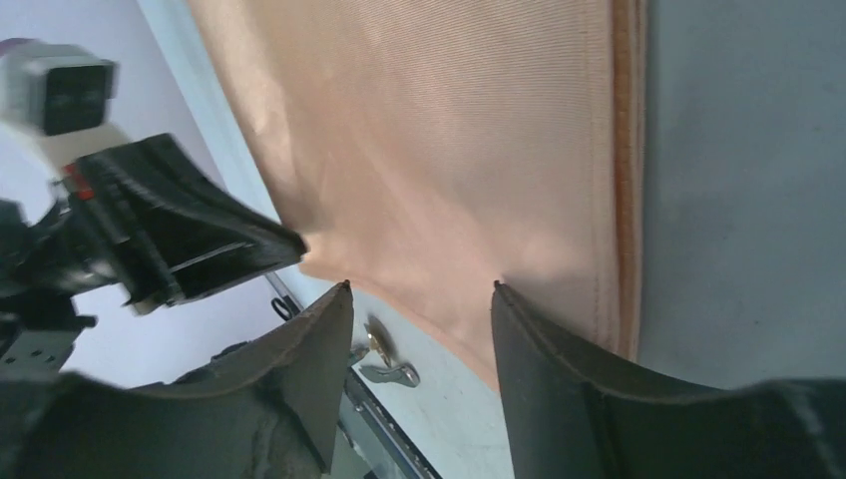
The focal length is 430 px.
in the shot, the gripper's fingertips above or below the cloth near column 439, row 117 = below
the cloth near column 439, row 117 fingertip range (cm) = 5.8
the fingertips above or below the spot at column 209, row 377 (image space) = above
